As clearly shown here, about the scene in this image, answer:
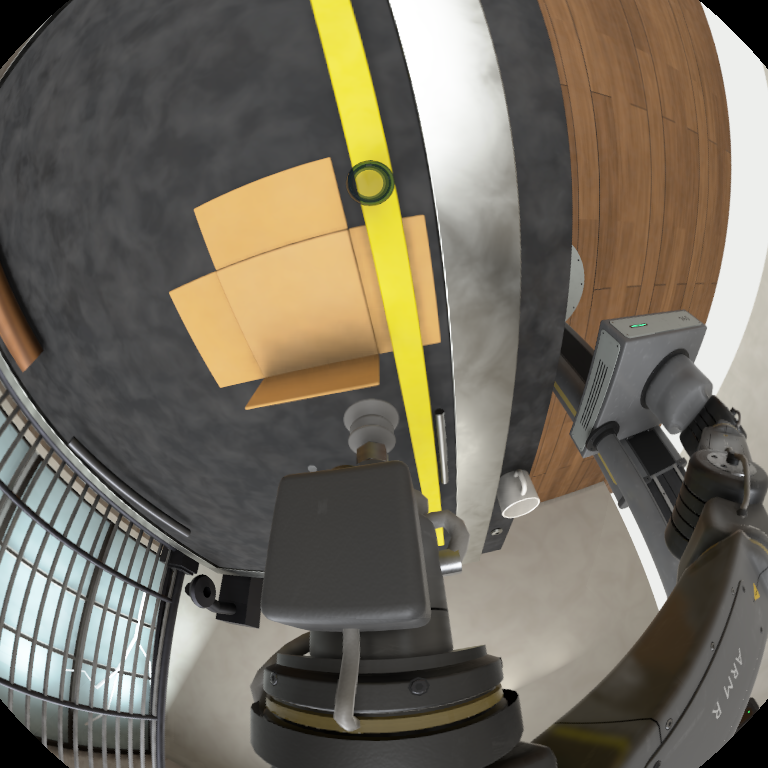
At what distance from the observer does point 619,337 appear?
389mm

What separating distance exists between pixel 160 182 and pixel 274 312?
0.586 ft

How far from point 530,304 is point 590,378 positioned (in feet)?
0.894

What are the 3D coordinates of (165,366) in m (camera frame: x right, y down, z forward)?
(-0.268, -0.021, 0.299)

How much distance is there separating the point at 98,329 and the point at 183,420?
0.584 feet

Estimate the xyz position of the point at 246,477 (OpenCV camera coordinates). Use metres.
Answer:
(-0.226, 0.154, 0.441)

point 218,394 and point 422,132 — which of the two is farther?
point 218,394

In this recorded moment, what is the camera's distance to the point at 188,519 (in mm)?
560

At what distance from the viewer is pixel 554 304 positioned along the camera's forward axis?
0.365 metres

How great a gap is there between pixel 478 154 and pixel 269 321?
0.802 ft

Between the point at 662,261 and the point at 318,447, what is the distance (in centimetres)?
197.9

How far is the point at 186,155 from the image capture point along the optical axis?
0.542 feet

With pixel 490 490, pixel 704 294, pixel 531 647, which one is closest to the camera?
pixel 490 490

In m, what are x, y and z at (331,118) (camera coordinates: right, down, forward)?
(-0.041, -0.208, 0.167)

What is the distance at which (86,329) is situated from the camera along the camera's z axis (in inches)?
9.85

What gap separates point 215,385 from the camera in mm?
322

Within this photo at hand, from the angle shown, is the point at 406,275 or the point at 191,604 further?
the point at 191,604

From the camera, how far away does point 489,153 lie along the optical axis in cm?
18.8

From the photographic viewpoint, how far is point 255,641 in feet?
6.281

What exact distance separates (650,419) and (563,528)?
248.0 centimetres

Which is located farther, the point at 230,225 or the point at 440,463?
the point at 440,463

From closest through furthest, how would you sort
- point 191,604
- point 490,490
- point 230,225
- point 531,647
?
point 230,225 < point 490,490 < point 531,647 < point 191,604

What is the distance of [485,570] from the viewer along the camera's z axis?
7.277ft
